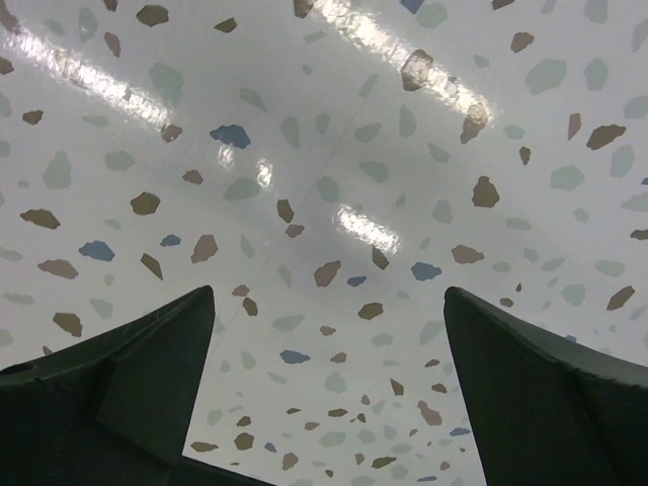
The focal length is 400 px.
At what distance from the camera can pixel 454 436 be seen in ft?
1.014

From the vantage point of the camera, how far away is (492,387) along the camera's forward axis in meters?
0.106

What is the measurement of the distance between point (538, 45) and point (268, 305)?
20.0 cm

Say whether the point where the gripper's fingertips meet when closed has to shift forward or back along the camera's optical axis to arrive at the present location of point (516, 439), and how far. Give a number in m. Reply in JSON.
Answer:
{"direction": "back", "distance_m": 0.057}

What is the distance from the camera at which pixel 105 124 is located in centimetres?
19.5

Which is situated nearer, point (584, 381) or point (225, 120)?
point (584, 381)

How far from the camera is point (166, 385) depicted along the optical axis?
107 mm

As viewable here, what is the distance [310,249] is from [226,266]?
0.165 ft

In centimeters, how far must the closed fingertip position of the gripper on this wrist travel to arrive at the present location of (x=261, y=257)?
9.2

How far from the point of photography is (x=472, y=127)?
20.6cm

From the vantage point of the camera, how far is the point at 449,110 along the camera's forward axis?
202 millimetres

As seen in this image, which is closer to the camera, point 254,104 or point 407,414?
point 254,104

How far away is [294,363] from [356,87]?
17.6 cm

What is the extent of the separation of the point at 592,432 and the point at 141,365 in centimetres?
9.2

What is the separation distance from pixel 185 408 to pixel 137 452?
0.030 metres

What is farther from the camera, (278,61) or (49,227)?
(49,227)

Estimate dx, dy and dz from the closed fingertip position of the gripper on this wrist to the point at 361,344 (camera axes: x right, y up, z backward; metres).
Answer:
(0.021, -0.045, -0.114)

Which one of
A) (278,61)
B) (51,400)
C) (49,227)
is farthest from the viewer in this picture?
(49,227)

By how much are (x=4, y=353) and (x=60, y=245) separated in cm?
9.3

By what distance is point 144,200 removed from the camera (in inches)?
8.37

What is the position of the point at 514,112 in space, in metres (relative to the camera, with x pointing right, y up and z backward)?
(0.095, 0.071, -0.205)

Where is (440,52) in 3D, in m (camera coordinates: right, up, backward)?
(0.052, 0.095, -0.190)

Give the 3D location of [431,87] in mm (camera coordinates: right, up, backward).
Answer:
(50, 80, -197)

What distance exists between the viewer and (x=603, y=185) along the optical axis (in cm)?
22.5

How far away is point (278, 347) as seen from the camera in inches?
10.27

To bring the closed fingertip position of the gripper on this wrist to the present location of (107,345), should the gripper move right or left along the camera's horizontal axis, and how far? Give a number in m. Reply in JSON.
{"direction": "left", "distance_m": 0.049}

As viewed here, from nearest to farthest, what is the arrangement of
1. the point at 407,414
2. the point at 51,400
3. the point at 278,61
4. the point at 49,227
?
the point at 51,400 → the point at 278,61 → the point at 49,227 → the point at 407,414
